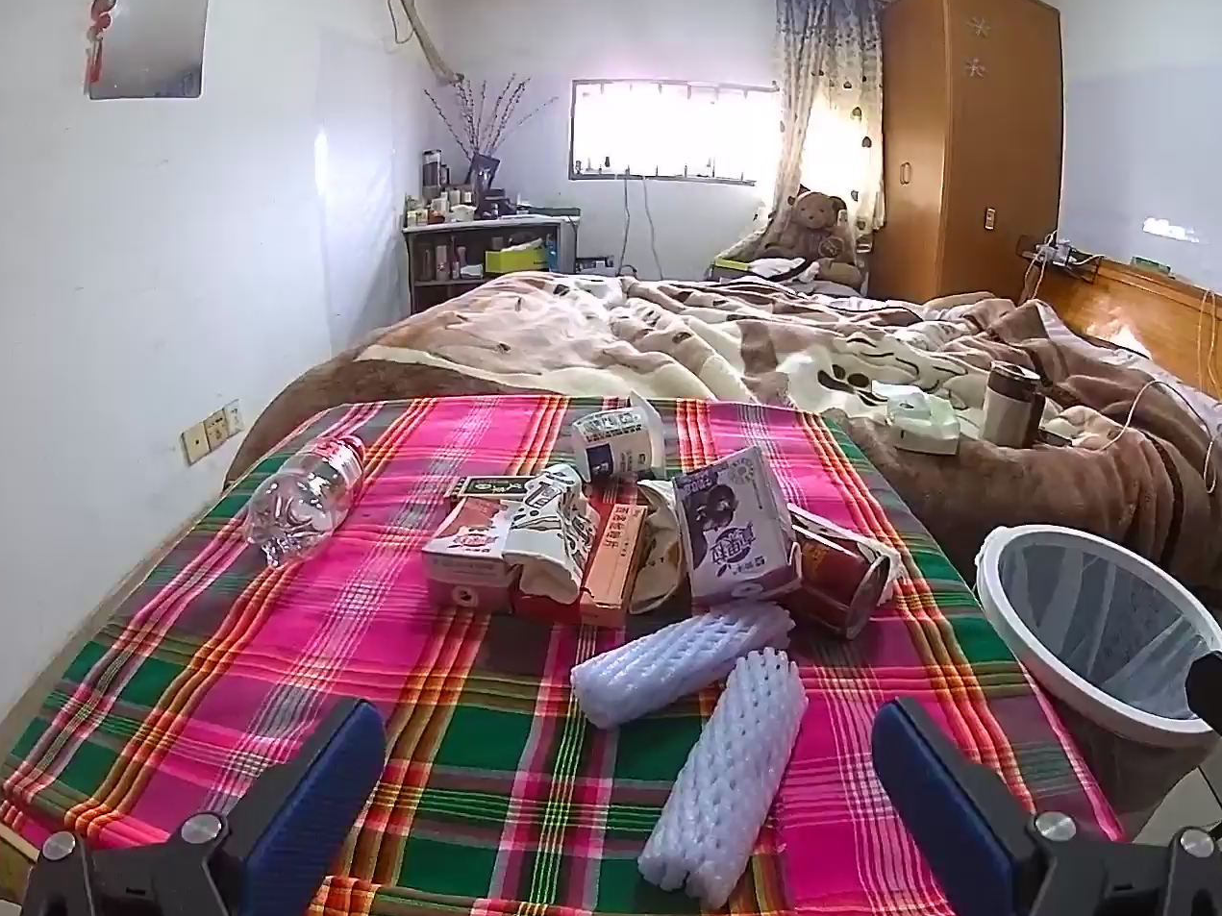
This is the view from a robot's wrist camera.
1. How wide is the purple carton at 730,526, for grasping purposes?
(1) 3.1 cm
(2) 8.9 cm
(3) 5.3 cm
(3)
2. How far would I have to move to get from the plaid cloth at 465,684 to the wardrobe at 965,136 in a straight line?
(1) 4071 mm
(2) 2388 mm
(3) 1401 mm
(2)
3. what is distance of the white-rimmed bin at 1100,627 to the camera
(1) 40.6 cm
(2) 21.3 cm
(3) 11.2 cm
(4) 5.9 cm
(1)
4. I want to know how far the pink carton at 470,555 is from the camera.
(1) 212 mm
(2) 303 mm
(2)
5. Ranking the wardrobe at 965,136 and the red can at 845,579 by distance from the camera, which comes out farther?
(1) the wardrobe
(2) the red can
(1)
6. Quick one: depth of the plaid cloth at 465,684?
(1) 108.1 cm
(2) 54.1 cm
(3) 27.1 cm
(3)
